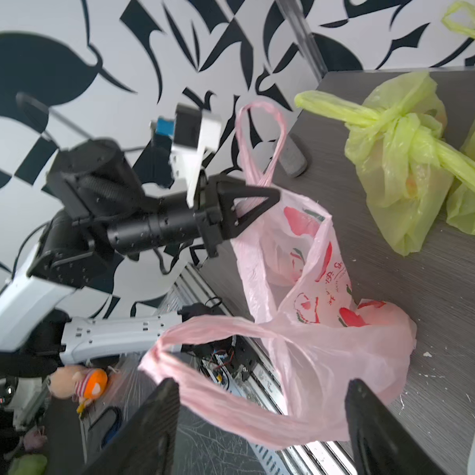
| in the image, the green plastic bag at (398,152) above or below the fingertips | above |
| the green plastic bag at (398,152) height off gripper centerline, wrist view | up: 24 millimeters |
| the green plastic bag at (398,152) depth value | 370 millimeters |
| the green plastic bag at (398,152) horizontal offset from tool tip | right: 177 millimeters |
